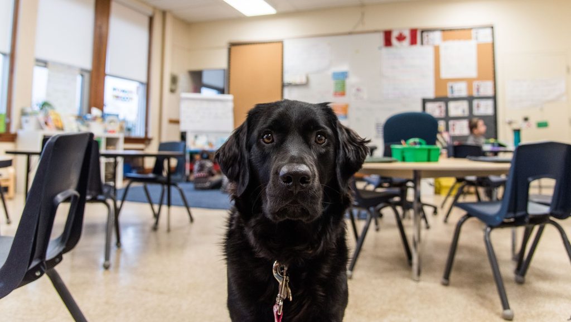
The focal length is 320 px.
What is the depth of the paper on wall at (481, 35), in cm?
547.3
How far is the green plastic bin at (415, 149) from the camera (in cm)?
191.6
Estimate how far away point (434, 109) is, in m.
5.57
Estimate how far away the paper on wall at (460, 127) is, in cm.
547.3
